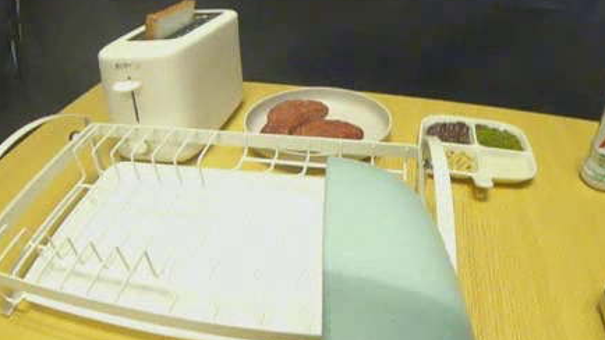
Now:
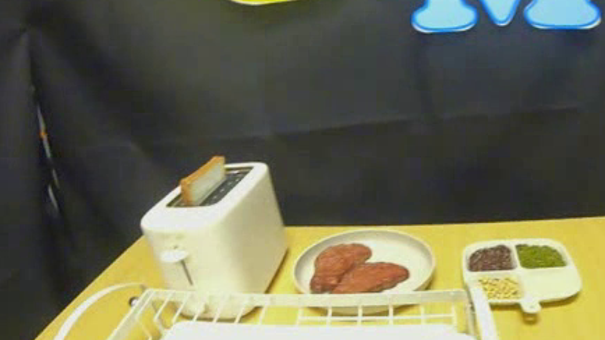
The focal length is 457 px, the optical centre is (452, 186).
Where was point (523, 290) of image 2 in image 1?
[477, 165]
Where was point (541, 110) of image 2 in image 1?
[523, 7]
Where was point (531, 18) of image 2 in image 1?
out of view
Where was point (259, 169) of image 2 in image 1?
[228, 15]
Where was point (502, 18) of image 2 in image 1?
out of view
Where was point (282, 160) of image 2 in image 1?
[253, 15]
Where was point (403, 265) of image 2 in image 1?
[359, 126]
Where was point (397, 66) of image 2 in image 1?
out of view
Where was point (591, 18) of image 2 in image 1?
out of view
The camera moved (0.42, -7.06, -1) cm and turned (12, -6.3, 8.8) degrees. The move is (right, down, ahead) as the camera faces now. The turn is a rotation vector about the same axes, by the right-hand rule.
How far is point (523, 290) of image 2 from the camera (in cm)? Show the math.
Same point in image 1: (477, 165)
Lens distortion: too large to triangulate
Depth by eye ~ 55.6 cm
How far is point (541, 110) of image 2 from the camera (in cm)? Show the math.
Same point in image 1: (523, 7)
Lens distortion: too large to triangulate
Depth by eye ~ 84.0 cm
